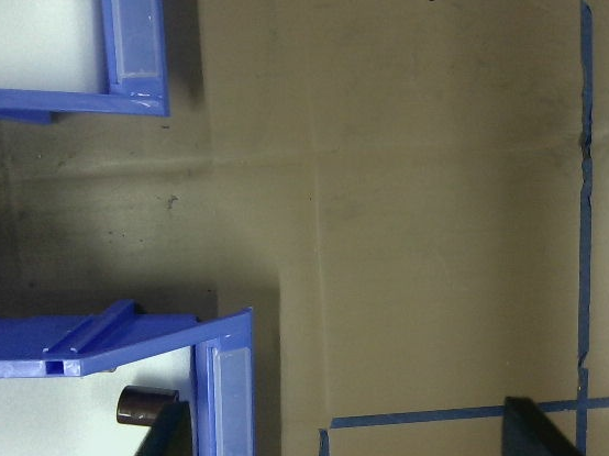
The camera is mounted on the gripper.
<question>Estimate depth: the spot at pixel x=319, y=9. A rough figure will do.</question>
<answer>About 0.41 m from the camera.</answer>
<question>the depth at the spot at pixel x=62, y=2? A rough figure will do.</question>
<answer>Approximately 0.39 m.</answer>
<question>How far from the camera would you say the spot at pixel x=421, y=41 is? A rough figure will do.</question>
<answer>Approximately 0.42 m.</answer>
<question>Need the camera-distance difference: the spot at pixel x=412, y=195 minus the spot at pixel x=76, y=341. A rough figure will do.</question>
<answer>Close to 0.09 m.</answer>
